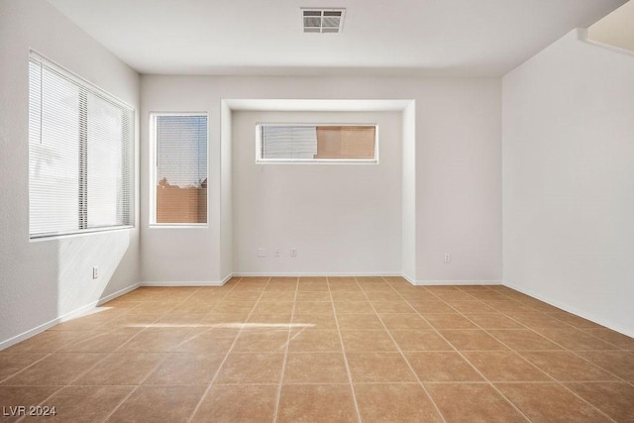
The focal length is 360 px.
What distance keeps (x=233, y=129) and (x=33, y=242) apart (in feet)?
10.5

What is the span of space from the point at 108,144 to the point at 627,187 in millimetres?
5314

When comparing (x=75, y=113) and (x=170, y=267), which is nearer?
(x=75, y=113)

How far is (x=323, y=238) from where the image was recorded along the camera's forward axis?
5570 mm

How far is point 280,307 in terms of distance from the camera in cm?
387

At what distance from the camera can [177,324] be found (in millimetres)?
3326

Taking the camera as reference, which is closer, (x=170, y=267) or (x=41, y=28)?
(x=41, y=28)

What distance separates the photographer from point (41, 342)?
2.87 metres

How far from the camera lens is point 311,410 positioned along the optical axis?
6.24 ft

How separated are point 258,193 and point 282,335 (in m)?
2.93

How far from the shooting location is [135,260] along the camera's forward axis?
190 inches

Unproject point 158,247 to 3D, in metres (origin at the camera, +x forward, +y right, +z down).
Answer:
(4.94, -2.18, 0.49)

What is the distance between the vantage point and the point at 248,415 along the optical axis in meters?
1.86

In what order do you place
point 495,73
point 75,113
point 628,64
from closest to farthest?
point 628,64 < point 75,113 < point 495,73

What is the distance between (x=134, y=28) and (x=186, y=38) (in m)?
0.50

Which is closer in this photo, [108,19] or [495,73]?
[108,19]

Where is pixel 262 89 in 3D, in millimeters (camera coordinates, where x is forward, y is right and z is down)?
(4965, -763, -1691)

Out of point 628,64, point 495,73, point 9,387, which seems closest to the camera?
point 9,387

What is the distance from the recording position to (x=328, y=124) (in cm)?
564

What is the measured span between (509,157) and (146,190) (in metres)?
4.99

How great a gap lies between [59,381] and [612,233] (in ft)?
14.5

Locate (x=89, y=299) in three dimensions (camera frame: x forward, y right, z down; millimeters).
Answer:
(3803, -2417, 937)

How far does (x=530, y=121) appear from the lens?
4.37 metres
